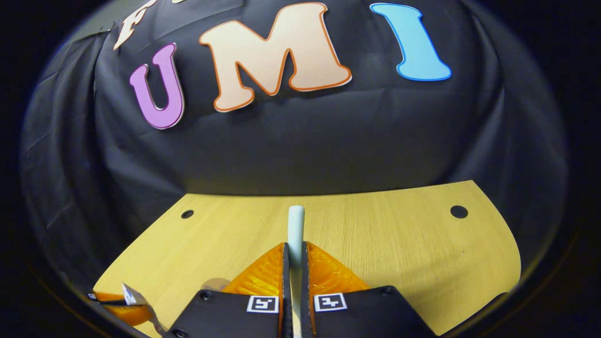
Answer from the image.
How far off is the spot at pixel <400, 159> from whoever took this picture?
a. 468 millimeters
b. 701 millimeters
a.
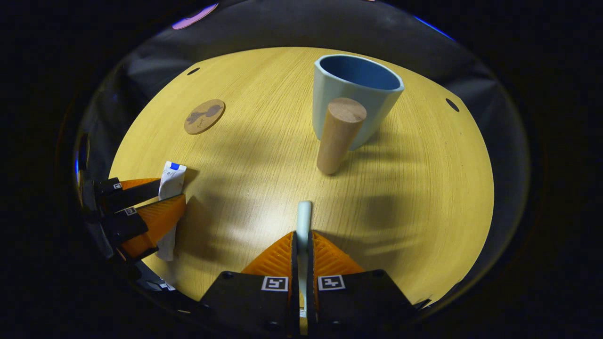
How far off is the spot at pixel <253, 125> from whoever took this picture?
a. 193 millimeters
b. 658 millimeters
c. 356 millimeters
a.
